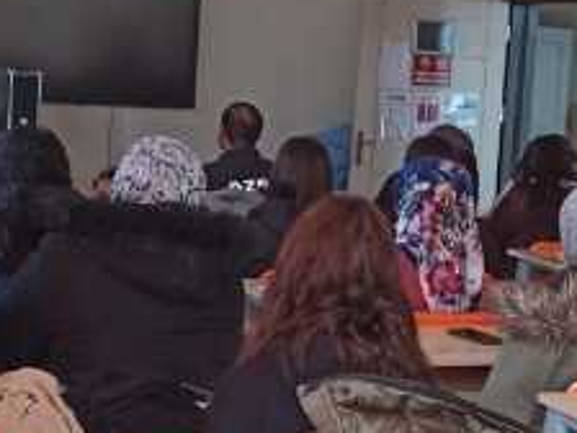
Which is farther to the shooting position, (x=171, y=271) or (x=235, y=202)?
(x=235, y=202)

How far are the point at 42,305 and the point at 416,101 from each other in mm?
6454

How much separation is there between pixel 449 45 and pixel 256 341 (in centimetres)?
725

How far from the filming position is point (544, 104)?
10631 millimetres

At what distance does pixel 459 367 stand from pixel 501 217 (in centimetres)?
240

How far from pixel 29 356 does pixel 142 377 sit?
34 cm

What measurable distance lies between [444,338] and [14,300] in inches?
51.1

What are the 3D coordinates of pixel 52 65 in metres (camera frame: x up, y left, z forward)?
(0.87, 1.34, 9.25)

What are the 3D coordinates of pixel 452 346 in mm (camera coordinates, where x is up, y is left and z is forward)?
(-355, -445, 4251)

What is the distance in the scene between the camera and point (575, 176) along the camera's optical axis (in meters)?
6.59

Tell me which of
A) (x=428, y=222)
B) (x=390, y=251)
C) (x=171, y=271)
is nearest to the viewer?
(x=390, y=251)

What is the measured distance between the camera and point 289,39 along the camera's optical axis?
10165 millimetres

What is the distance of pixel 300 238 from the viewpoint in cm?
283

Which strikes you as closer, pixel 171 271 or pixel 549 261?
pixel 171 271

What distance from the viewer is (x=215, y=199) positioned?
5.82 m

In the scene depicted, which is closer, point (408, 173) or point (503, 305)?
point (503, 305)

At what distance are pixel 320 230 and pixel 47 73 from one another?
665 centimetres

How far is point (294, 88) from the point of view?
33.5 feet

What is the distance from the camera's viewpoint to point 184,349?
3.53 metres

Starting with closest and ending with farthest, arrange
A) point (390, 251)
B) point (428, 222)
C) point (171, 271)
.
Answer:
point (390, 251) < point (171, 271) < point (428, 222)

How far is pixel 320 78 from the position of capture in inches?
404

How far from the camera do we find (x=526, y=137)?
418 inches

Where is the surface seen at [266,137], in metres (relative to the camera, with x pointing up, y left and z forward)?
(0.51, 0.14, 10.16)
